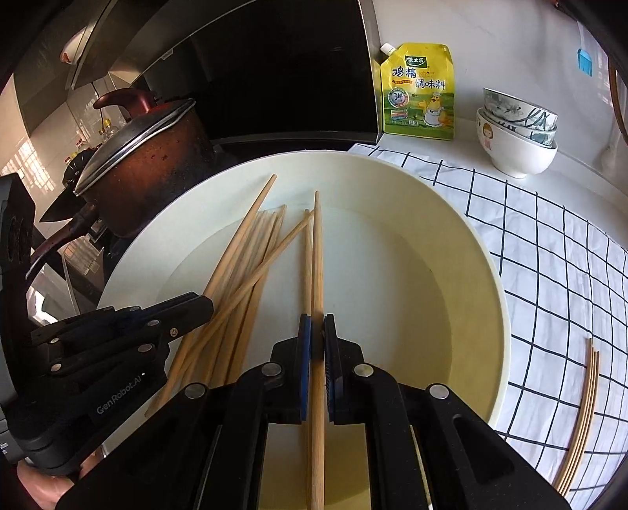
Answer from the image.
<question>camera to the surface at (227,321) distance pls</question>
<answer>17.5 centimeters.</answer>
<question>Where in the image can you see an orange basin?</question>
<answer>I can't answer that: there isn't an orange basin in the photo.</answer>
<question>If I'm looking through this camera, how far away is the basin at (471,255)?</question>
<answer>11.5 centimeters.</answer>
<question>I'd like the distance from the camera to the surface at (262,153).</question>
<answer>40.4 centimeters.</answer>
